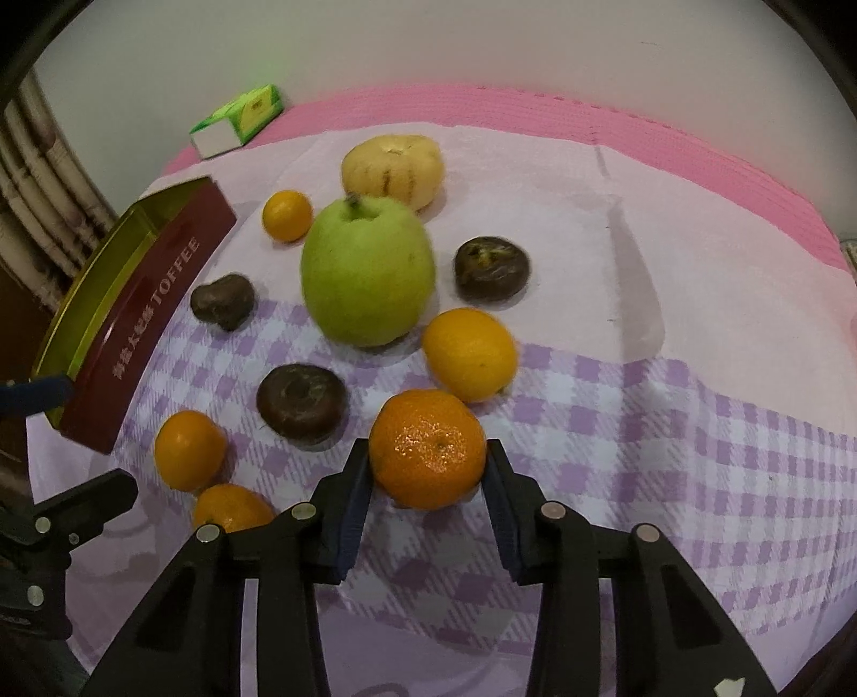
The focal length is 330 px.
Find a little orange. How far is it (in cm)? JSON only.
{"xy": [427, 441], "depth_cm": 9.7}
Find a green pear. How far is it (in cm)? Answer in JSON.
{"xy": [367, 260], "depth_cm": 11.2}
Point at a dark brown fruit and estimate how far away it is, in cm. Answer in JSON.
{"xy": [301, 400], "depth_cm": 12.6}
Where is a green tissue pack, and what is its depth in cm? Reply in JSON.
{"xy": [239, 119], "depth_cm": 31.1}
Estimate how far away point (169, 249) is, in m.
0.177
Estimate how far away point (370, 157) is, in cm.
16.4
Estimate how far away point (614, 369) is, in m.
0.140
